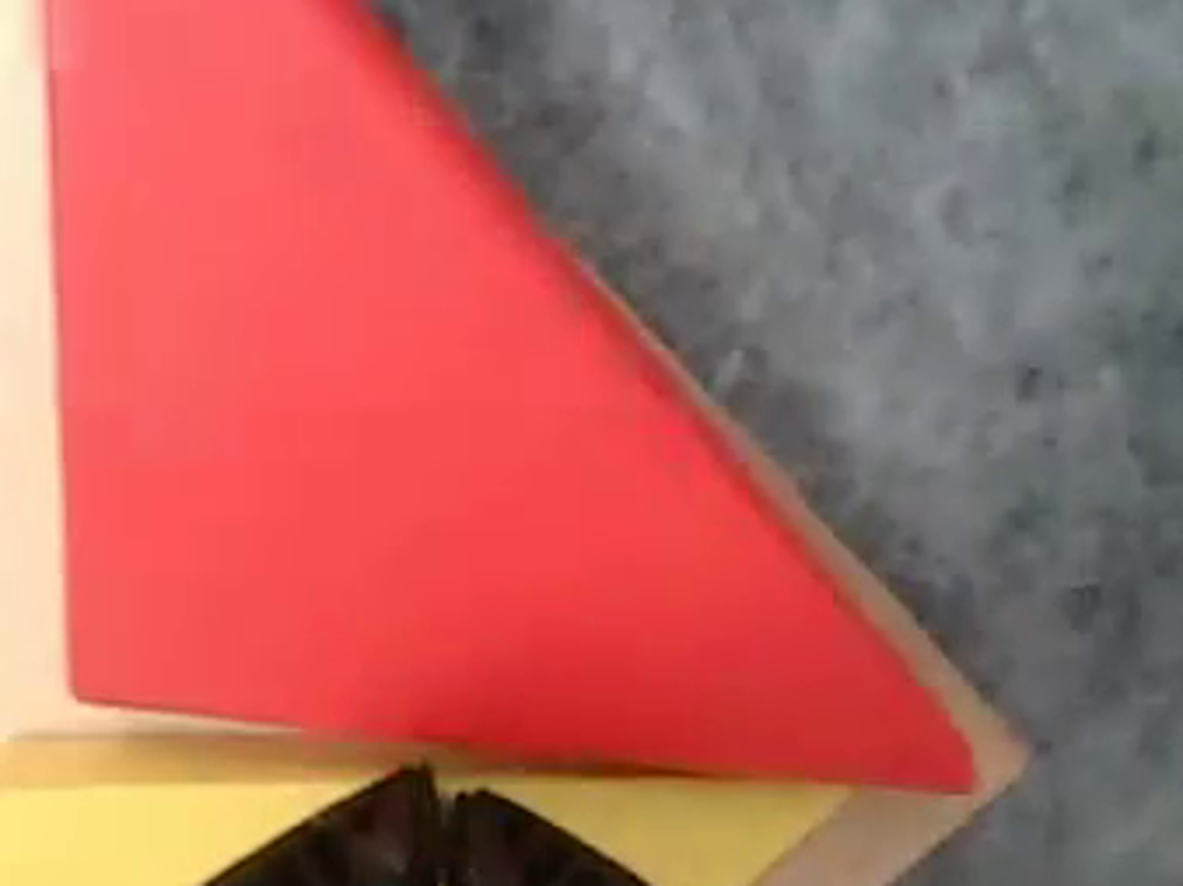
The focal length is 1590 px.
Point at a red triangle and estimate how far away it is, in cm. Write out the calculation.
Pixel: (355, 435)
Opposite edges: (67, 626), (537, 228)
Size in pixels = √((537 - 67)² + (626 - 228)²) = 616 px
Physical size ≈ 4.4 cm
Distance = focal length · physical size / size in pixels = 1590 · 4.4 / 616 = 11.4 cm
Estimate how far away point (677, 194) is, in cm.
12.1
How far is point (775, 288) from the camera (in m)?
0.123
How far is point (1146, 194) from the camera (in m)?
0.124
